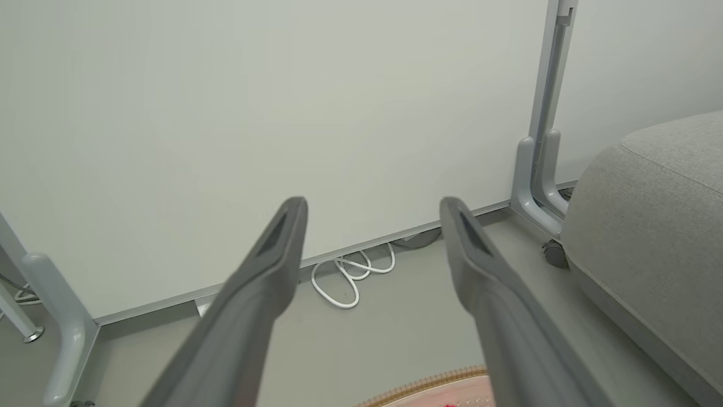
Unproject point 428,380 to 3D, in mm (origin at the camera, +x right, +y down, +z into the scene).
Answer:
(79, 209, 419)

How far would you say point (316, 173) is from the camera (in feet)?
2.13

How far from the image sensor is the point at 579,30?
0.66m

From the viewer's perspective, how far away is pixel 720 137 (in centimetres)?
43.2

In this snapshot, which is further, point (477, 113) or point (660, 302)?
point (477, 113)

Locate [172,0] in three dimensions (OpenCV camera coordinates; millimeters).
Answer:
(-251, -270, 457)

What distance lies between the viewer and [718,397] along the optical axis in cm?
39.3

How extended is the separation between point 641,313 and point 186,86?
739mm

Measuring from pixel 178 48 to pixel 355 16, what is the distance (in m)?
0.26

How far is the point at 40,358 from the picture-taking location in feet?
2.33

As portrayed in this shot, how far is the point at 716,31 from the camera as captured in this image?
768mm

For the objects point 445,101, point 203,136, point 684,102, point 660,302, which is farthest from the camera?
point 684,102

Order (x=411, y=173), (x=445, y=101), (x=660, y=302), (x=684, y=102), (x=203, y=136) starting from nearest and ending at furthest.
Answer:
1. (x=660, y=302)
2. (x=203, y=136)
3. (x=445, y=101)
4. (x=411, y=173)
5. (x=684, y=102)

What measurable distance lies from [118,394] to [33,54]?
1.803 feet

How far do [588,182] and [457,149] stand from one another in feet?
0.82

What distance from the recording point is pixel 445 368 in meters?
0.59

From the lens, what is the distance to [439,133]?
0.68 m

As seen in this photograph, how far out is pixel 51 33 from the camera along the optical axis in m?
0.44

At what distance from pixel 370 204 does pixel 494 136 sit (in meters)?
0.30

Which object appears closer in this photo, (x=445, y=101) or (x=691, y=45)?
(x=445, y=101)

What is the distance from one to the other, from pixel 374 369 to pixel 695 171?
552 millimetres

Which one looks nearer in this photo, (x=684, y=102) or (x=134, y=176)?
(x=134, y=176)

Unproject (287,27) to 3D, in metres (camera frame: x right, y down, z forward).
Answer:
(-0.110, -0.262, 0.512)
